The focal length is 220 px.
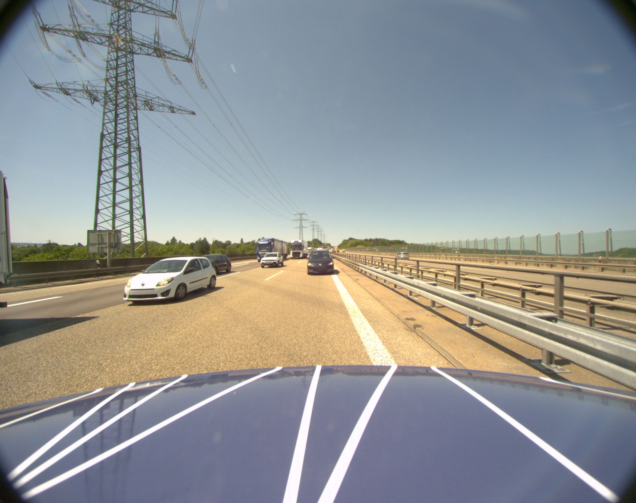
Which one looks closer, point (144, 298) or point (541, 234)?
point (144, 298)

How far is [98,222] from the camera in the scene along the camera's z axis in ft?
141

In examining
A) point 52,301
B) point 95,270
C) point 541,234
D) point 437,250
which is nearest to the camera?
point 52,301

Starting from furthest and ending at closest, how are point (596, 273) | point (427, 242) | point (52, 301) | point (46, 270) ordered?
point (427, 242)
point (596, 273)
point (46, 270)
point (52, 301)

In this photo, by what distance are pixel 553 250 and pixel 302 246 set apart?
35311 millimetres

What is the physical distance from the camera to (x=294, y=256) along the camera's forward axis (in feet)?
147

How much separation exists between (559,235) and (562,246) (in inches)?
45.8

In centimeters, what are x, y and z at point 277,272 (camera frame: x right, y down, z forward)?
(-330, 150, 1775)

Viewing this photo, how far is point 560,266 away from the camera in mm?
22466

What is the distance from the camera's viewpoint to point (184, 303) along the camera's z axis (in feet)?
25.5

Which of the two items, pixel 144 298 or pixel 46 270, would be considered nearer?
pixel 144 298

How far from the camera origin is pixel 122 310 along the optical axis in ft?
23.0

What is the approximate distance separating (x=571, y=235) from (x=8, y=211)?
1404 inches

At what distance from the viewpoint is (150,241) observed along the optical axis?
164ft

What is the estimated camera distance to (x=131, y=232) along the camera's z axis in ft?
145

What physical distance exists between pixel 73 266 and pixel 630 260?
40.6 meters

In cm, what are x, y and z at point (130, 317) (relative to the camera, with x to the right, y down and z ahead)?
(-528, 177, 626)

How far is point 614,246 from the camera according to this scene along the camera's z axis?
61.1 ft

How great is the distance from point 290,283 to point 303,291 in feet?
8.90

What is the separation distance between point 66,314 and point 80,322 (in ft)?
5.16

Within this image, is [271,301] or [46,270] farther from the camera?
[46,270]

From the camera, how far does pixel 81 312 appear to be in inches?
275

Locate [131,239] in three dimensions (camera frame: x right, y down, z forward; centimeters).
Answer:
(-3713, -289, 4424)
